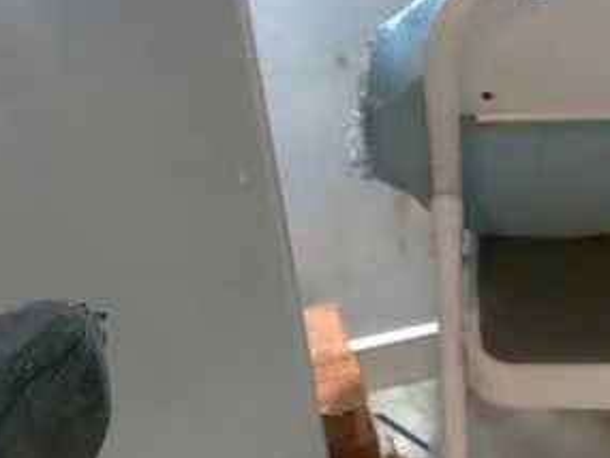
- i need the depth for the spot at (x=7, y=48)
(in centimetres) Number only.
= 50.9
- Looking at this photo, what's the depth of the spot at (x=238, y=281), in centimetres? Number only.
= 62.8
- Determine whether the spot at (x=86, y=24) is positioned at a distance of less than 100 cm from the camera.
= Yep
- Would you say the spot at (x=589, y=56) is behind the spot at (x=277, y=322), depth-wise, from the camera's view?
= Nope
- Give the depth of the spot at (x=69, y=431) relative to the camera. (in centimetres) Number only.
= 8.8
